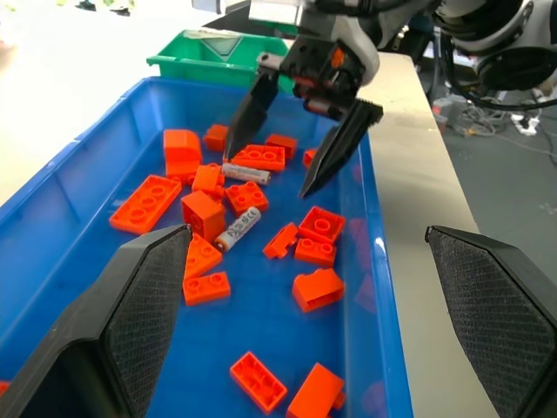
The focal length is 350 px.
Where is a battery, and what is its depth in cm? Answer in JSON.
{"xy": [227, 239], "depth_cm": 25.5}
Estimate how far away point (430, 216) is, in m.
0.32
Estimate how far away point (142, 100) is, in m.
0.34
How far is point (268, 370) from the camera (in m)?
0.19
